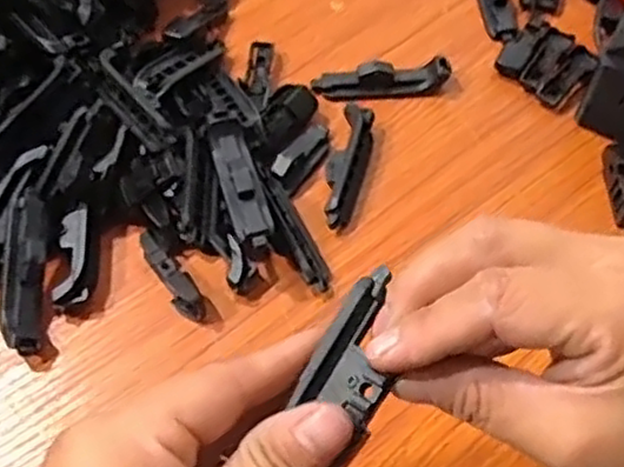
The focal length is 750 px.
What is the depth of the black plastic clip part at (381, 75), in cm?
41.6
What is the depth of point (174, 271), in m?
0.348
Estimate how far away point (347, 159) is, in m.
0.382
